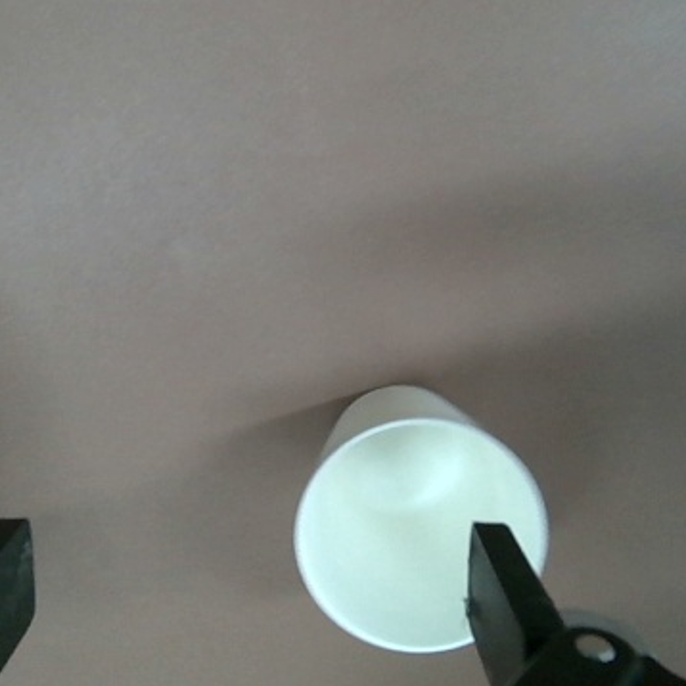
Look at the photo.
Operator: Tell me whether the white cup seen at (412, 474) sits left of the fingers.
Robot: Nope.
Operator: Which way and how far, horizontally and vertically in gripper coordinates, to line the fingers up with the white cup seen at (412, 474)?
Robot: Right by 5.8 cm and down by 3.0 cm.
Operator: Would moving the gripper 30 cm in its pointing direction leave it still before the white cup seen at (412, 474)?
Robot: Nope.
